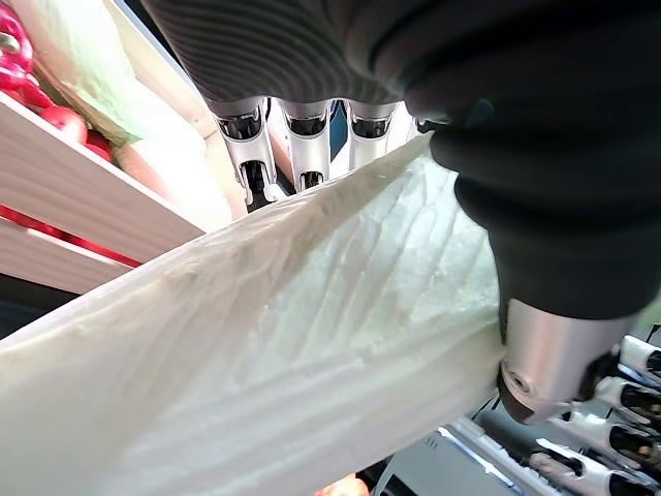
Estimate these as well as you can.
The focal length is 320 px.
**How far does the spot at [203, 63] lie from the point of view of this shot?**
3 inches

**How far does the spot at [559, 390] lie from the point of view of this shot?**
3 inches

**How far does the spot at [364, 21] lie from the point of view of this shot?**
2 inches

